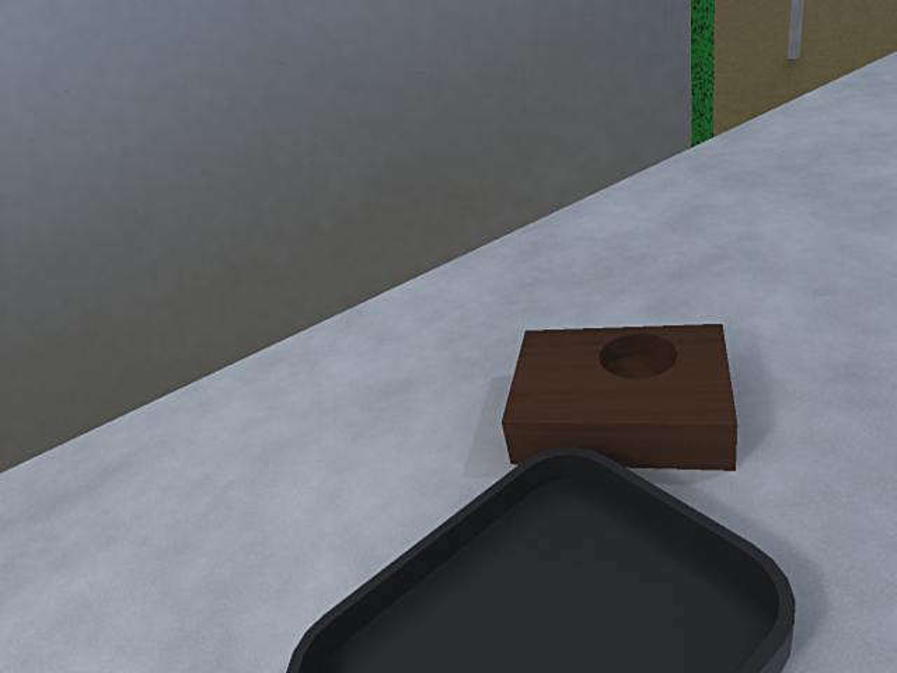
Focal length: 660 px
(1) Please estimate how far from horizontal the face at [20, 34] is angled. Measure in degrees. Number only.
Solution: 90
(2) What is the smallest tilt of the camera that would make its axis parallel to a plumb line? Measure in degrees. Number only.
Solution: 57
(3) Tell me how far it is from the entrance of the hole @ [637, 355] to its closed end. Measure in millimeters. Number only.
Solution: 12
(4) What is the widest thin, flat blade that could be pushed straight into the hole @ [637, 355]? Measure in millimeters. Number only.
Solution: 32
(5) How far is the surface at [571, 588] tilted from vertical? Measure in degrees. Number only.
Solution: 90
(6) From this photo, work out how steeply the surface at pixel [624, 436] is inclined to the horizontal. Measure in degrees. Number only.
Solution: 90
